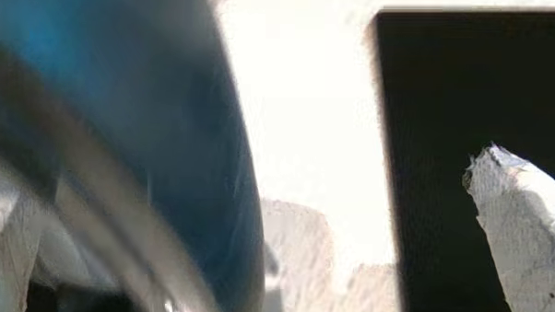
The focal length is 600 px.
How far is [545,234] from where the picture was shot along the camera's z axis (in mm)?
108

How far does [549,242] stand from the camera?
10.7cm

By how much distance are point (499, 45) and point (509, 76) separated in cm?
2.1

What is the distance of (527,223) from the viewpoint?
0.115 meters

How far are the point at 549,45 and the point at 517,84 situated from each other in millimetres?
35

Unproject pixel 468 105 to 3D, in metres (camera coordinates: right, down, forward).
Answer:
(0.095, -0.025, 0.319)

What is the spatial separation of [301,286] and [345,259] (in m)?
0.024

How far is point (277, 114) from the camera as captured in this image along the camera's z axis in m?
0.313

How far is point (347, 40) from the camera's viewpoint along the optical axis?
0.340 meters

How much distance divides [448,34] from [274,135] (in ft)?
0.380

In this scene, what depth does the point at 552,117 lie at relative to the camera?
31.8cm

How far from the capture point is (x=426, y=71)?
0.329 m

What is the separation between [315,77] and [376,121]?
0.041 meters

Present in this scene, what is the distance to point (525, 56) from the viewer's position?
13.32 inches

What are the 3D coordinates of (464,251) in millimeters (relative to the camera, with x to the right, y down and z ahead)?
(82, 43, 274)

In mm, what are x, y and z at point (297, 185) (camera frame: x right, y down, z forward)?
(9, 14, 292)

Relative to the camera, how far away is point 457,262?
10.69 inches

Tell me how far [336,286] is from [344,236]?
0.081ft
